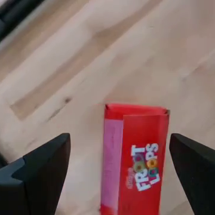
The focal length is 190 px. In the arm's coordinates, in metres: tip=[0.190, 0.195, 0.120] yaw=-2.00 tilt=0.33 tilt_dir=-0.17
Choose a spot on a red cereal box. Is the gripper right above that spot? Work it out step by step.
Red cereal box: pixel (134, 157)
Where the gripper would land: (123, 142)
Error right in the image ≈ 0.006 m
Error up in the image ≈ -0.008 m
Image right, in the arm's axes = (cos(yaw), sin(yaw)) = (cos(-2.00), sin(-2.00)) = (-0.416, -0.909)
Image up, in the arm's axes = (-sin(yaw), cos(yaw)) = (0.909, -0.416)
Move = error right * image right + error up * image up = 0.006 * (-0.416, -0.909) + (-0.008) * (0.909, -0.416) = (-0.010, -0.002) m
Target = tip + move = (0.190, 0.195) + (-0.010, -0.002) = (0.180, 0.193) m
Distance to move = sqrt((-0.010)^2 + (-0.002)^2) = 0.010 m
Lined up (within 0.02 m)? 0.010 < 0.02, so yes
